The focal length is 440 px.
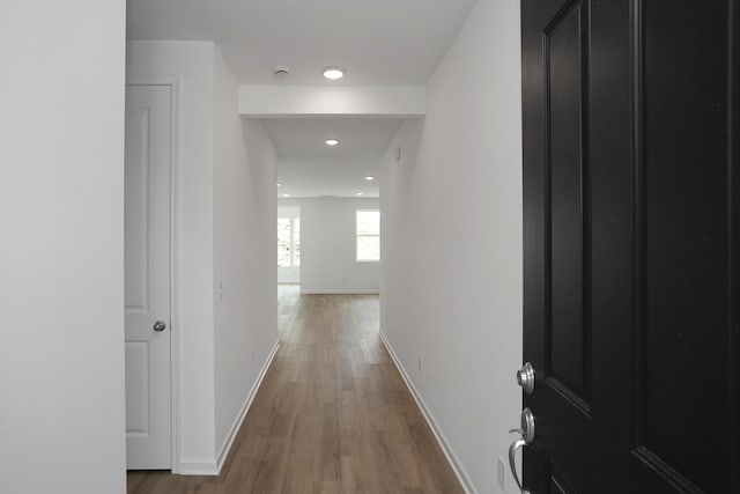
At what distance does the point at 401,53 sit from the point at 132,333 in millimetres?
2289

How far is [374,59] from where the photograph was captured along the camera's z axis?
2.77 m

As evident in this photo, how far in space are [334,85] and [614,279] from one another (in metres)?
2.92

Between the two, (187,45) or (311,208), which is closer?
(187,45)

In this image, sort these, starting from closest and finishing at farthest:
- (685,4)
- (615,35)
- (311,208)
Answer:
(685,4)
(615,35)
(311,208)

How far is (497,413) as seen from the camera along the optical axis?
1893 millimetres

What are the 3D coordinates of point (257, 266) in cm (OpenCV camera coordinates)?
(-106, 18, 411)

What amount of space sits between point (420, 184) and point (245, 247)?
150 cm

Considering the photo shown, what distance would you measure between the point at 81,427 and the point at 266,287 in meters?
3.64

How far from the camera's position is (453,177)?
255cm

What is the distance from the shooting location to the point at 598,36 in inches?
27.5

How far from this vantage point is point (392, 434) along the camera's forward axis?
119 inches

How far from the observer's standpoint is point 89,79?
3.61 ft

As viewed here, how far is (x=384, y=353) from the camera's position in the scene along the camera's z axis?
530 centimetres

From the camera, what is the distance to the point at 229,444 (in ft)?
9.19

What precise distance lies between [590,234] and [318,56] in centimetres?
237

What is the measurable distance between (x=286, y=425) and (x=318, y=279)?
8351 mm

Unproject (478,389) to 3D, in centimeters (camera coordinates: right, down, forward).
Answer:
(53, 70, 214)

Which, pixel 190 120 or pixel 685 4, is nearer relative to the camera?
pixel 685 4

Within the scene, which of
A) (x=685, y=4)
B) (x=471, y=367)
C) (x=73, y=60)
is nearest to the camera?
(x=685, y=4)

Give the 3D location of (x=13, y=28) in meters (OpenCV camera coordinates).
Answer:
(-0.71, -0.44, 0.88)

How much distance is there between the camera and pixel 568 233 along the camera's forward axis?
0.81 meters

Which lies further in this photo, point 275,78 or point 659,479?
point 275,78
